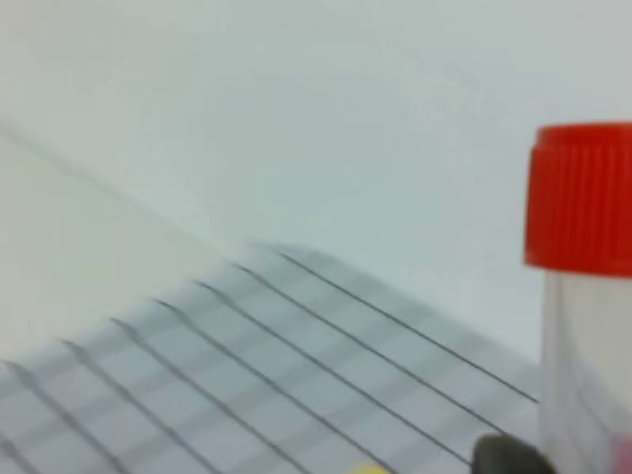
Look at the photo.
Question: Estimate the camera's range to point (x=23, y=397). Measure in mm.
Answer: 475 millimetres, roughly.

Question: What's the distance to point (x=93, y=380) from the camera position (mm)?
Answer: That's 492 millimetres.

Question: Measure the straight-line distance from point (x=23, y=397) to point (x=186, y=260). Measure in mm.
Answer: That's roughly 168 millimetres.

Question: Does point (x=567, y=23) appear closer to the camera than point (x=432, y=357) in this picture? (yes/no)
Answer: yes

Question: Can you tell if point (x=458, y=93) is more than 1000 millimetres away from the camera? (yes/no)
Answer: no

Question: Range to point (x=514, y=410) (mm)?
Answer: The camera is 483 millimetres from point (x=514, y=410).

